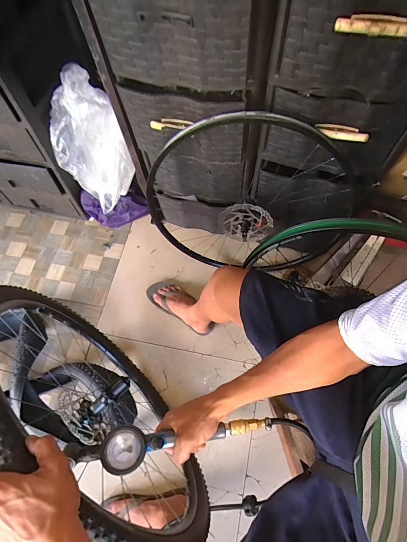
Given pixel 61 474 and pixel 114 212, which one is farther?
pixel 114 212

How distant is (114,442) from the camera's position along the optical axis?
42.2 centimetres

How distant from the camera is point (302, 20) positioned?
539 mm

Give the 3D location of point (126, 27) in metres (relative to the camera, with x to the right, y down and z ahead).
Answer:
(-0.142, -0.448, 0.578)

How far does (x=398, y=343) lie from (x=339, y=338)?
98 millimetres

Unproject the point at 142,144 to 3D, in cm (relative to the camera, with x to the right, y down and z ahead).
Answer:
(-16.8, -34.7, 84.6)

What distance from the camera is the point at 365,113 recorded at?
0.63m

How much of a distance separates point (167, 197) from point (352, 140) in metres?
0.60

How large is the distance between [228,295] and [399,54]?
51.8 centimetres

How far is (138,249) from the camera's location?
1217mm

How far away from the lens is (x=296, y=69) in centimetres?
60.7

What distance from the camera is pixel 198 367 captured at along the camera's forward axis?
3.308 feet

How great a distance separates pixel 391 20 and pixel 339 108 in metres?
0.17

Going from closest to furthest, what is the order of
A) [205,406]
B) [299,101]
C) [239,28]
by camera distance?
[205,406], [239,28], [299,101]

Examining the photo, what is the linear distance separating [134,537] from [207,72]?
0.79 meters

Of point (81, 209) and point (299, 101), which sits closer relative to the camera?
point (299, 101)

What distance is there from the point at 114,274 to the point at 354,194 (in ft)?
2.86

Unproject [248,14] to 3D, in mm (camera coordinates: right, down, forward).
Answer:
(77, -431, 520)

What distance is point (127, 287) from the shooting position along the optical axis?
116.1cm

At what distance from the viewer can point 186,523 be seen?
514 mm

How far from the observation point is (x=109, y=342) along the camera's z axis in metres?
0.94

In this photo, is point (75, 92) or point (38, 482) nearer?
point (38, 482)

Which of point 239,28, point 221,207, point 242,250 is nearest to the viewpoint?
point 239,28
